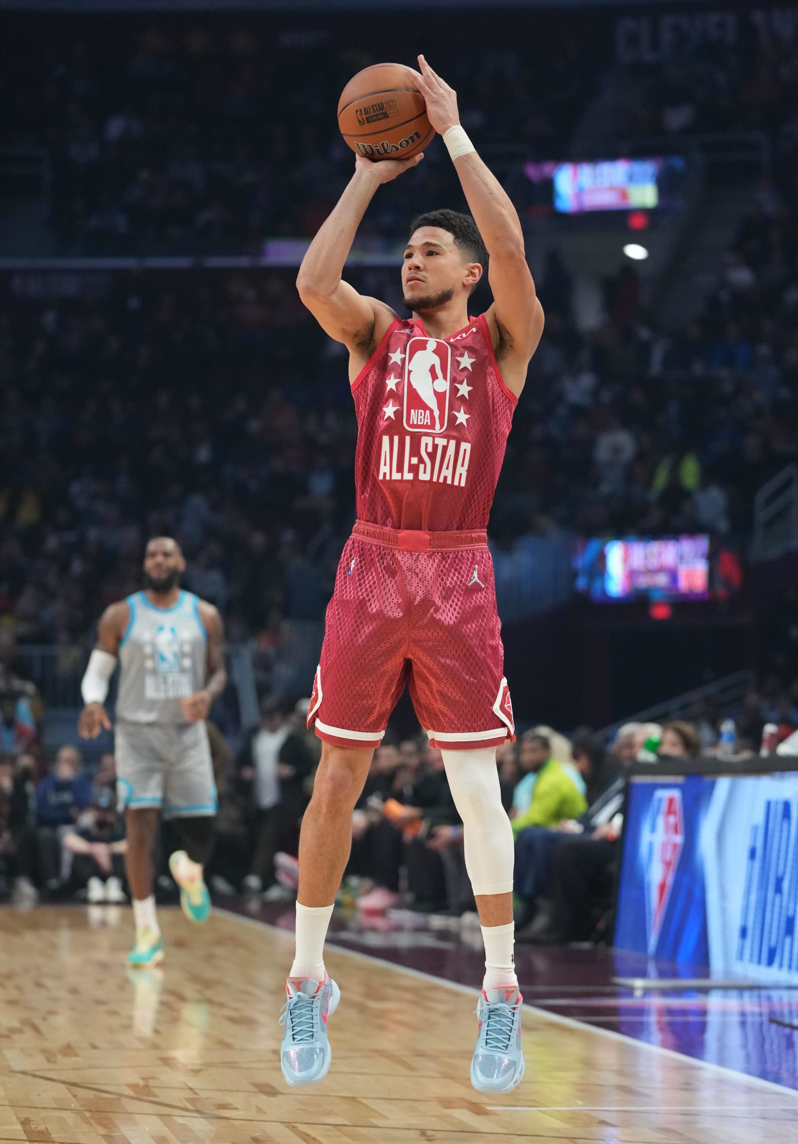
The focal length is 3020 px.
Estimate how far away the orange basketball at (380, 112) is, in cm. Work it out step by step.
Endpoints: (339, 127), (432, 127)
Real size ≈ 25.0 cm
Size in the image = 432 - 339 = 93 px
Distance from the camera = focal length · real size / size in the image = 3020 · 25.0 / 93 = 811.8 cm
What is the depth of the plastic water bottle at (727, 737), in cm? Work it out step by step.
Endpoints: (730, 717), (725, 758)
Real size ≈ 24.3 cm
Size in the image = √((730 - 725)² + (758 - 717)²) = 41 px
Distance from the camera = focal length · real size / size in the image = 3020 · 24.3 / 41 = 1789.9 cm
